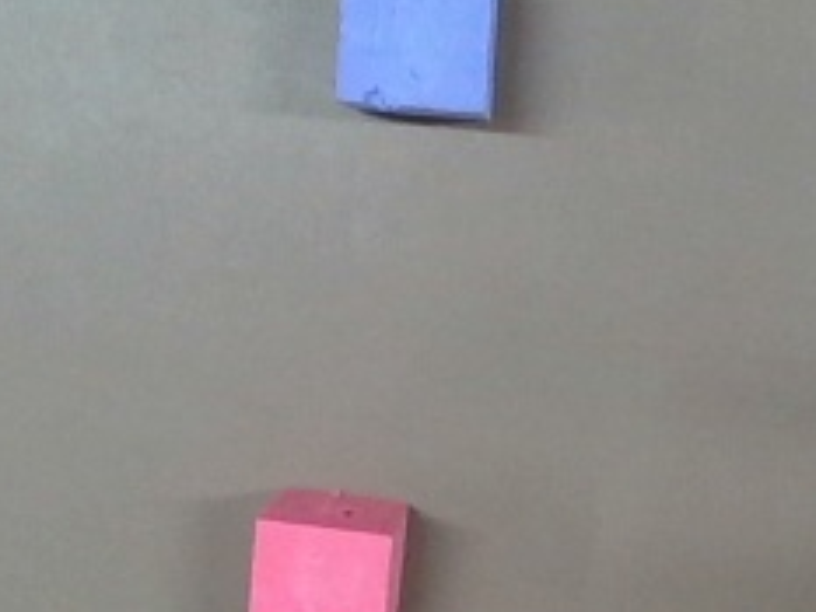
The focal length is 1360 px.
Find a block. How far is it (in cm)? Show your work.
Position in the image: (415, 12)
Edges: (342, 33), (496, 41)
Apparent size = √((496 - 342)² + (41 - 33)²) = 154 px
Actual size ≈ 6.2 cm
Depth = focal length · actual size / apparent size = 1360 · 6.2 / 154 = 54.8 cm
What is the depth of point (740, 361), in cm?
62.4
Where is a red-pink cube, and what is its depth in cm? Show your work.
Position in the image: (327, 547)
Edges: (255, 565), (398, 583)
Apparent size = √((398 - 255)² + (583 - 565)²) = 144 px
Actual size ≈ 6.2 cm
Depth = focal length · actual size / apparent size = 1360 · 6.2 / 144 = 58.6 cm
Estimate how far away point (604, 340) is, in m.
0.62
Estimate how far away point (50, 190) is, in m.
0.61
